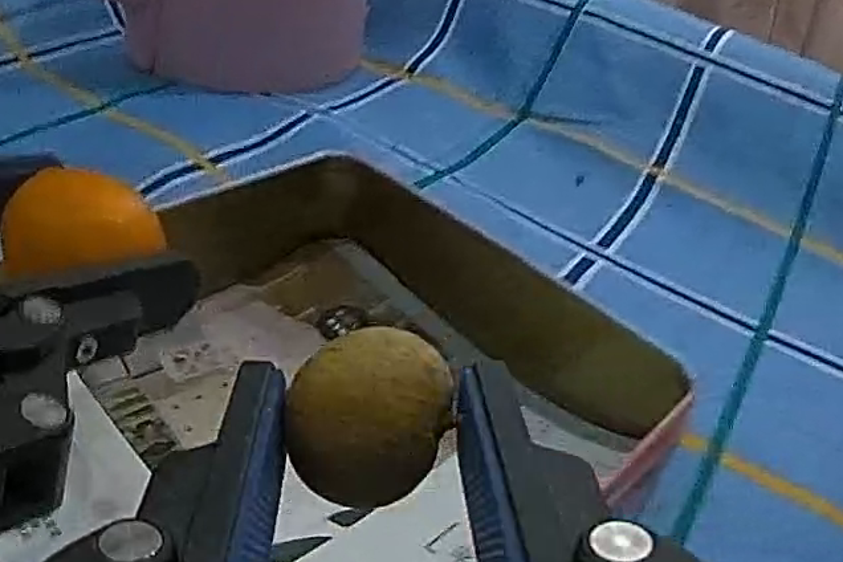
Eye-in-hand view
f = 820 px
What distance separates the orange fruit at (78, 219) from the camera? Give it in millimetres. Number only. 165
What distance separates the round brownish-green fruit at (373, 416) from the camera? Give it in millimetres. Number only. 106
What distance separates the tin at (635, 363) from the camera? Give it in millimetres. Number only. 206
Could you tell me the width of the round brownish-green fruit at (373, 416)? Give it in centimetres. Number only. 2.3
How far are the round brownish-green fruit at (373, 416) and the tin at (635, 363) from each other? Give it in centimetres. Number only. 12.4
